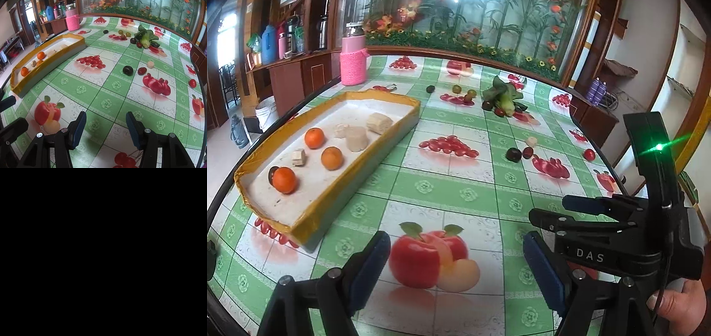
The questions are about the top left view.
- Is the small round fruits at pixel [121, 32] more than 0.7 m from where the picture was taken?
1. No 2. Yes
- 1
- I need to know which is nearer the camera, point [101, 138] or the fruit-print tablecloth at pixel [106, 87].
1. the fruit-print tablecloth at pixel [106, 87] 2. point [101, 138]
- 2
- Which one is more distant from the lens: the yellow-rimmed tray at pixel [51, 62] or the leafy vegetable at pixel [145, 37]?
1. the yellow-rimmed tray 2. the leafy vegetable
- 2
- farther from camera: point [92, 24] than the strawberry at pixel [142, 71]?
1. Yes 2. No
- 1
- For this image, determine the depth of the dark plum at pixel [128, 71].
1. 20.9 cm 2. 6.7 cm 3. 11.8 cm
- 1
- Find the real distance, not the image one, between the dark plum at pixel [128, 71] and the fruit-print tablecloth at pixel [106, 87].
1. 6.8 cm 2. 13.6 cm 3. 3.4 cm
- 1
